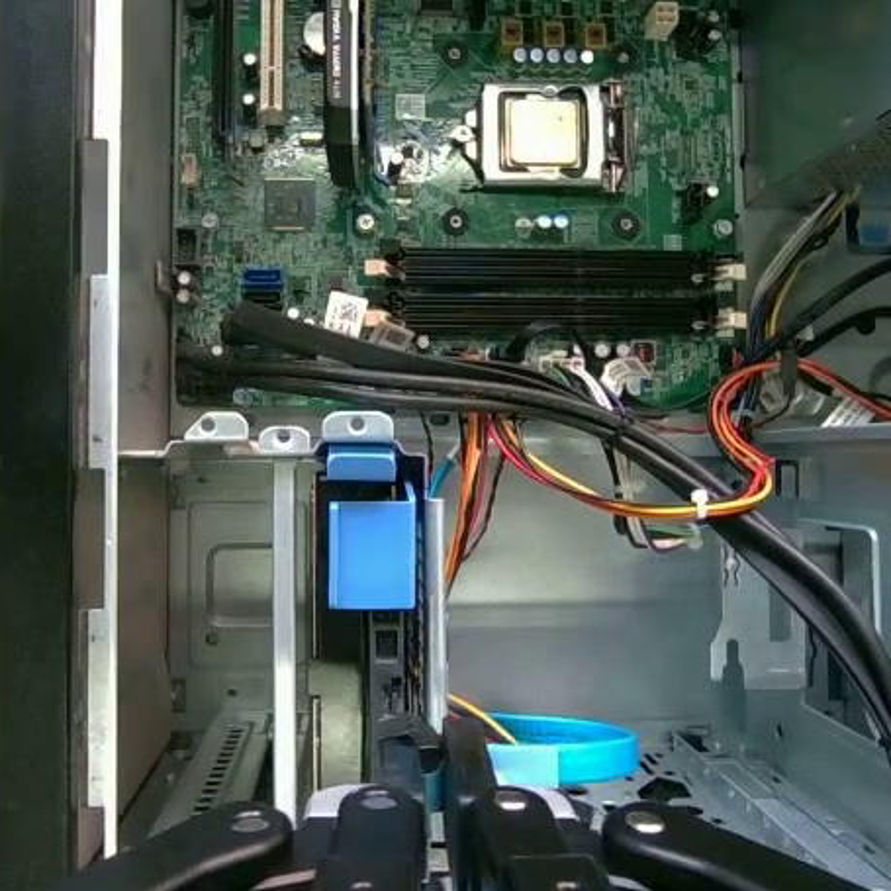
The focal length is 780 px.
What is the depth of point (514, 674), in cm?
34.5
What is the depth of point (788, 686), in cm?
29.2
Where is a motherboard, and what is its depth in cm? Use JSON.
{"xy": [443, 153], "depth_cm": 33.7}
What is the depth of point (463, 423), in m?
0.279
